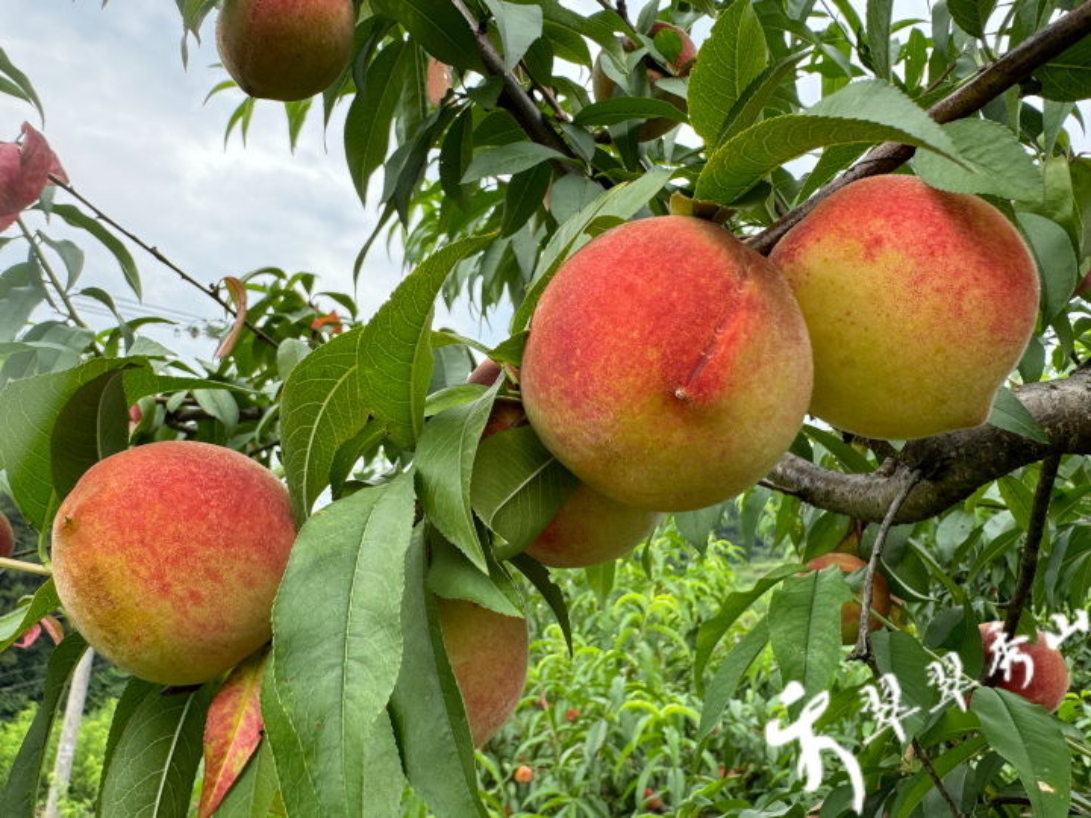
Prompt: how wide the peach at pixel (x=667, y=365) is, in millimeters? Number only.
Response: 74

